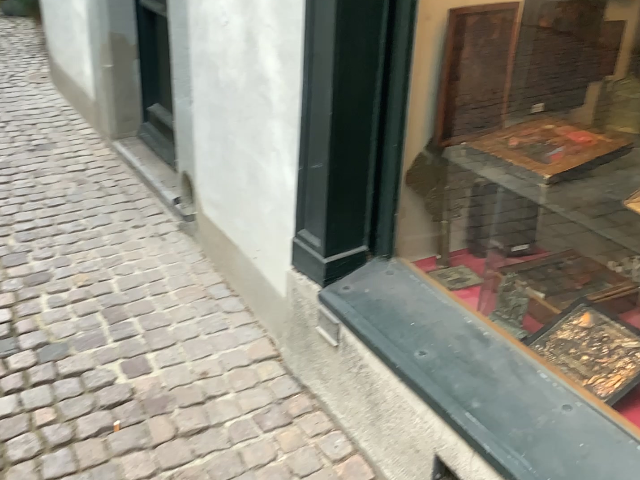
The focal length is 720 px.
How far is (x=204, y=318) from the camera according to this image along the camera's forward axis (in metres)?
2.60

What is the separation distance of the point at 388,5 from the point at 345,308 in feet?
2.65

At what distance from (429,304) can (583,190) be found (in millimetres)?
500

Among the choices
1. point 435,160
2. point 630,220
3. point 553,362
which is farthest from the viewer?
point 435,160

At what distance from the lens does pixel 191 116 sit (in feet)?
10.3

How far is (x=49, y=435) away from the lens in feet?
6.68

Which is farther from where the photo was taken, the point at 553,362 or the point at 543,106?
the point at 543,106

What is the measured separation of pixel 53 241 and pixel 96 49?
1521mm

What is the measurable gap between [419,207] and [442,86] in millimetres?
365

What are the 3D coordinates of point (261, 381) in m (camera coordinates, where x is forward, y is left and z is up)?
(2.27, 0.19, -0.45)

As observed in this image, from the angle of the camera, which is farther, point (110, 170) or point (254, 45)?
point (110, 170)

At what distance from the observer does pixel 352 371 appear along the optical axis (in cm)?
201

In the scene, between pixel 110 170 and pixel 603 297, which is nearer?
pixel 603 297

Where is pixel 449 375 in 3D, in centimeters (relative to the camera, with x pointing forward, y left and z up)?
(170, -30, -32)

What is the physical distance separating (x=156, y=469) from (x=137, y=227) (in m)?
1.54

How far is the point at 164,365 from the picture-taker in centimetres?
234

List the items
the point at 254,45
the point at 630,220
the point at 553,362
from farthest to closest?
the point at 254,45, the point at 553,362, the point at 630,220

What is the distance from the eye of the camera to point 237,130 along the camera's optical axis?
2541 millimetres

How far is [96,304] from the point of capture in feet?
8.73

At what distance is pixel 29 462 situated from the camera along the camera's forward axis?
194 centimetres

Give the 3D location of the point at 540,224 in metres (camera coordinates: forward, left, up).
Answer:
(1.85, -0.56, 0.04)

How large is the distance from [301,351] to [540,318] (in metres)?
0.75

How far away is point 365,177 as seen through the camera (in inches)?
79.0
